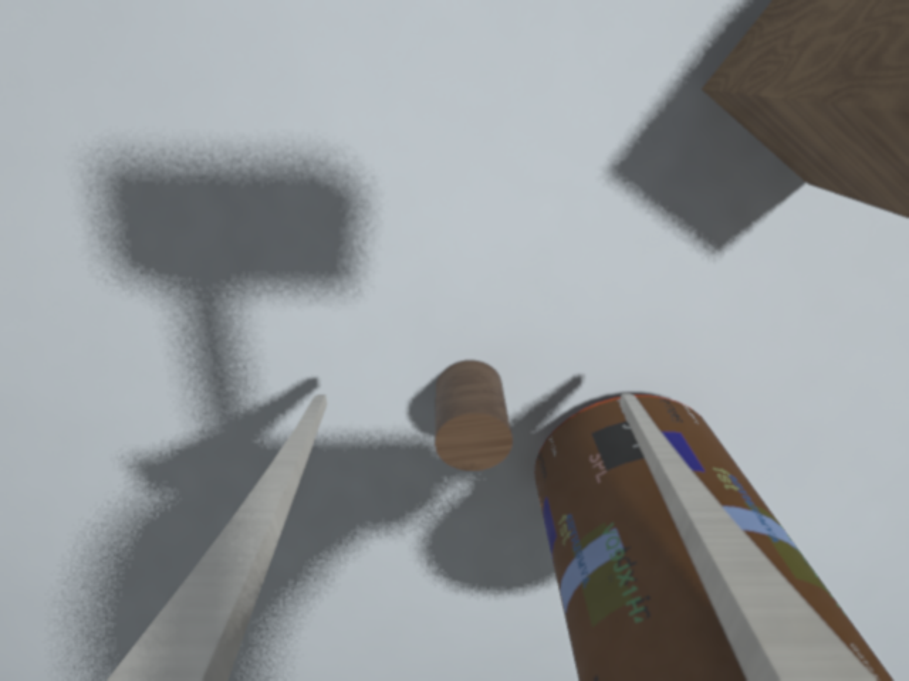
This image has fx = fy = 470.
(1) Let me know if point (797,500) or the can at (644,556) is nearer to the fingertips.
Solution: the can at (644,556)
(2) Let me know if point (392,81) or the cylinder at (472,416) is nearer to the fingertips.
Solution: the cylinder at (472,416)
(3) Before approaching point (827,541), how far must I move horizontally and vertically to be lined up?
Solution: right: 160 mm, down: 98 mm
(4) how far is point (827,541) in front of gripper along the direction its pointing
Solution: 25 mm
